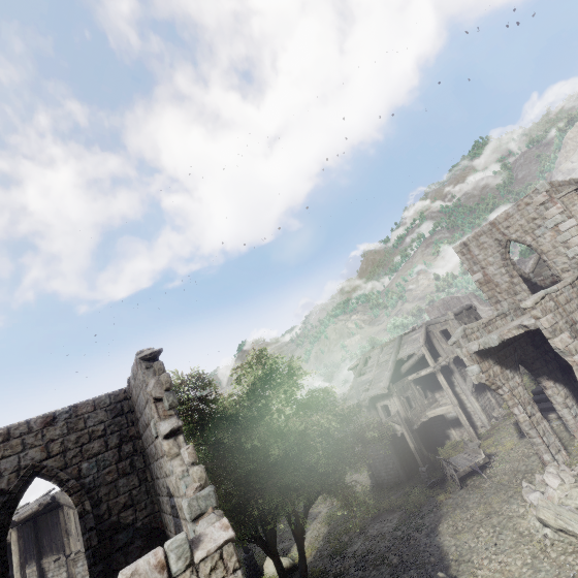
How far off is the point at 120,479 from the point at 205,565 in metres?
5.87

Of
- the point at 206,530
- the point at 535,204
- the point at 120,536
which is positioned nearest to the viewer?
the point at 206,530

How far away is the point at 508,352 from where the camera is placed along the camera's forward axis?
1579cm

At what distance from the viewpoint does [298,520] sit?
1412 centimetres

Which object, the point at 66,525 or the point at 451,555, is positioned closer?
the point at 451,555

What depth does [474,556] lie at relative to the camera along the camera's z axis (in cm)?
1234

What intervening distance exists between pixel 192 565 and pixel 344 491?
10.2 m

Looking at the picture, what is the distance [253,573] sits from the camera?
2093 cm

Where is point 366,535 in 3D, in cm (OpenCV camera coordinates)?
(441, 1372, 1889)

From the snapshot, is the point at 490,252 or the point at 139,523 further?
the point at 490,252

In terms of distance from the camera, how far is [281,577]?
1363 cm

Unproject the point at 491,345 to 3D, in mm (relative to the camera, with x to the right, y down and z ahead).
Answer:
(8811, 2422, 14096)

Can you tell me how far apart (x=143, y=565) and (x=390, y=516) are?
1873 cm

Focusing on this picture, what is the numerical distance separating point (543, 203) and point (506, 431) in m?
14.2

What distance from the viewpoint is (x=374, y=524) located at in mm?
19589

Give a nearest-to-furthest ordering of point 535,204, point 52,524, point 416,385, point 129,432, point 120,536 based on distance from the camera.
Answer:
point 120,536, point 129,432, point 535,204, point 52,524, point 416,385

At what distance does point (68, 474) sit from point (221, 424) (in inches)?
180

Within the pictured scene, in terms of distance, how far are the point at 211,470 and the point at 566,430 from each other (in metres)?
17.4

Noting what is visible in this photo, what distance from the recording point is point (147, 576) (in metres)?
5.03

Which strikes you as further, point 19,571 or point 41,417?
point 19,571

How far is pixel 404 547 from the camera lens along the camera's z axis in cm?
1559

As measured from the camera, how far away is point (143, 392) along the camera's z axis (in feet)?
27.0

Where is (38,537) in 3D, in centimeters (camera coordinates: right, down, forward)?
(-1392, 1382, 1957)
